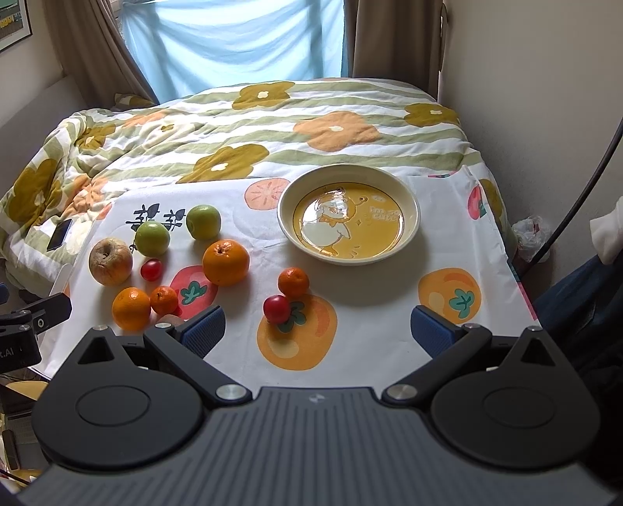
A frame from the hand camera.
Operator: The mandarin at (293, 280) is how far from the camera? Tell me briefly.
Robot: Roughly 33.1 centimeters from the viewpoint.
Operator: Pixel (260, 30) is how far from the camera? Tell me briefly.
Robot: Roughly 127.1 centimeters from the viewpoint.
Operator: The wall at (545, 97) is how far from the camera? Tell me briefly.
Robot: Roughly 59.2 centimeters from the viewpoint.
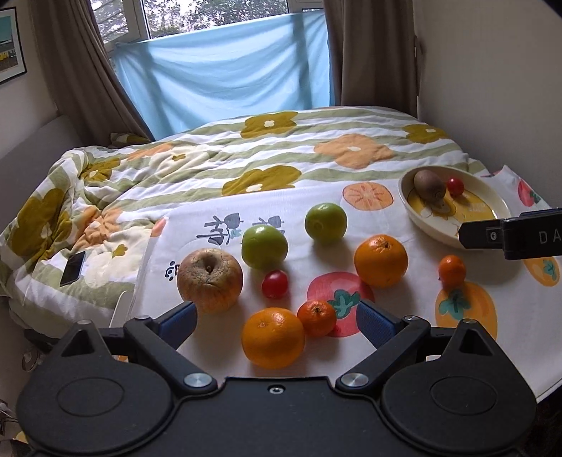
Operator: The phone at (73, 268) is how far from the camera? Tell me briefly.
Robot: Roughly 62.7 centimeters from the viewpoint.
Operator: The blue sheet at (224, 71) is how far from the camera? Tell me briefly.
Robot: Roughly 136.2 centimeters from the viewpoint.
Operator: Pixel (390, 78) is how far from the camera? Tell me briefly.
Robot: Roughly 129.6 centimeters from the viewpoint.
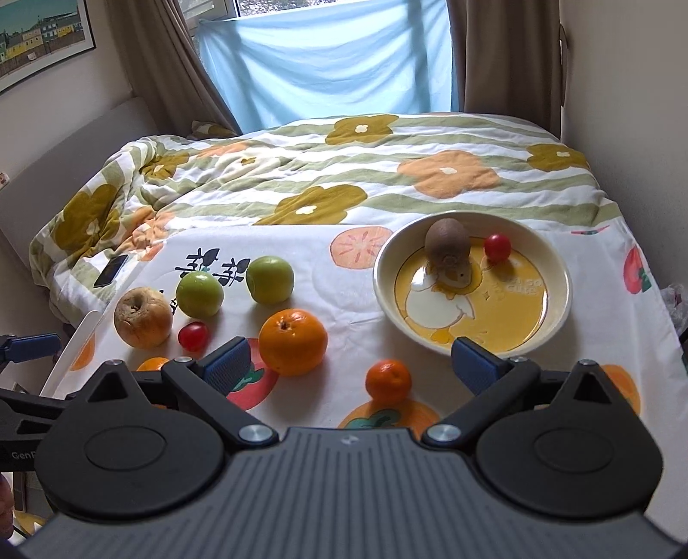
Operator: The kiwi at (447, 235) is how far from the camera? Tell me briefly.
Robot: Roughly 32.1 centimeters from the viewpoint.
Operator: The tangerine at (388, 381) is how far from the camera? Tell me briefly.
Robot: Roughly 23.0 centimeters from the viewpoint.
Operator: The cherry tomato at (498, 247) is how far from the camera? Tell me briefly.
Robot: Roughly 31.8 centimeters from the viewpoint.
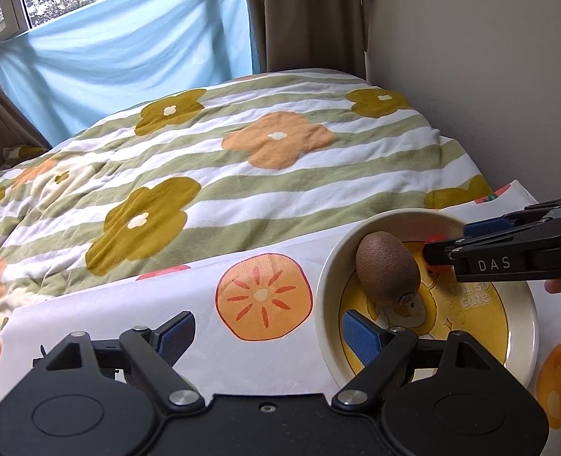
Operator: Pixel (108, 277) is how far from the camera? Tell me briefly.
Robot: Roughly 47.7 centimeters from the viewpoint.
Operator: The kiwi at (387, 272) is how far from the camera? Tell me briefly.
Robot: Roughly 20.0 centimeters from the viewpoint.
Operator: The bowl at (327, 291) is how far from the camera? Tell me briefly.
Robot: Roughly 20.2 centimeters from the viewpoint.
